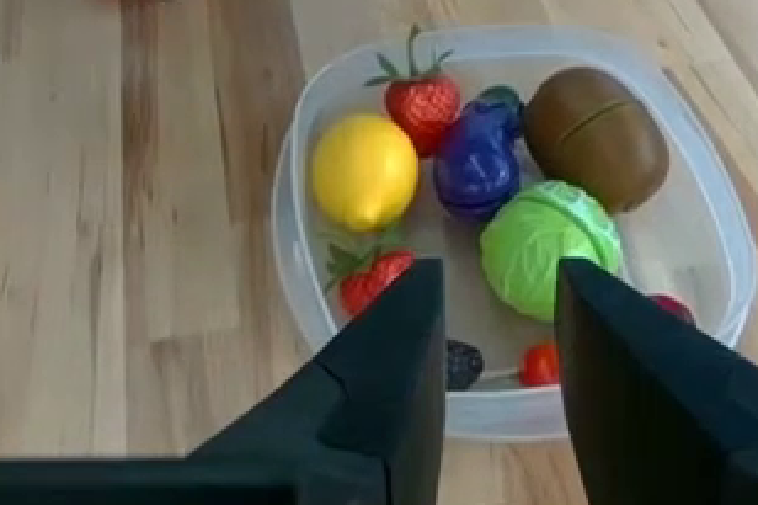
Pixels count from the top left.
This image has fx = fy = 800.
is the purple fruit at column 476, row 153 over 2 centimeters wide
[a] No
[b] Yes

[b]

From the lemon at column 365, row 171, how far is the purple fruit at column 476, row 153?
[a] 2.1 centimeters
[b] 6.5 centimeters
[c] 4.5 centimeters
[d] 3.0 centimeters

[c]

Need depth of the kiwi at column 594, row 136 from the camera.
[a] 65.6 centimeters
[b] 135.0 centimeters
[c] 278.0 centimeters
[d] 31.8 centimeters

[d]

